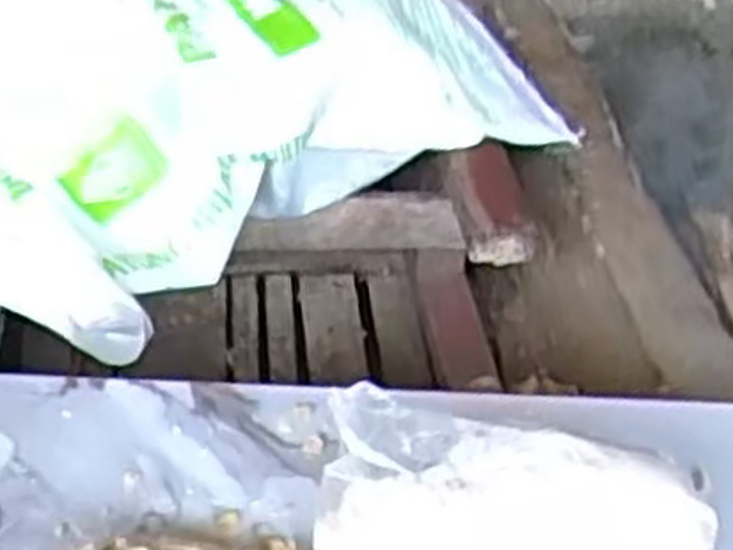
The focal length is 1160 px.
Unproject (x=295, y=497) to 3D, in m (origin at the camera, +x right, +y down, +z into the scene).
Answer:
(-0.036, 0.113, 0.591)

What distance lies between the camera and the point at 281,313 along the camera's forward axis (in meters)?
1.30

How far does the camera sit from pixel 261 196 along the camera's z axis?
1.09m

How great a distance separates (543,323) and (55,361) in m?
0.51

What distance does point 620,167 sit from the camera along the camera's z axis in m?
1.28

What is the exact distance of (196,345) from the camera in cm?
125.5

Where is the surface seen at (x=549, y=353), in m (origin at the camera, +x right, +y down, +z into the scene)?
(0.177, 0.083, 1.255)

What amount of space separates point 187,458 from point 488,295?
79.4cm

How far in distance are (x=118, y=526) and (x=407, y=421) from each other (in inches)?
6.23

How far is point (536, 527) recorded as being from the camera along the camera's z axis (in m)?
0.52

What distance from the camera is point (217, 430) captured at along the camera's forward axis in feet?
2.04

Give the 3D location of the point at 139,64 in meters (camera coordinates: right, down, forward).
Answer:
(-0.201, -0.186, 1.027)

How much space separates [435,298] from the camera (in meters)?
1.26

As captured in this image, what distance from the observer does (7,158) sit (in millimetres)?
1062

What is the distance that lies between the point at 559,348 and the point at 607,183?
0.17m

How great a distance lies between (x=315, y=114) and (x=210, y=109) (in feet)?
0.32

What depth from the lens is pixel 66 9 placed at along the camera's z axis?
1037 mm
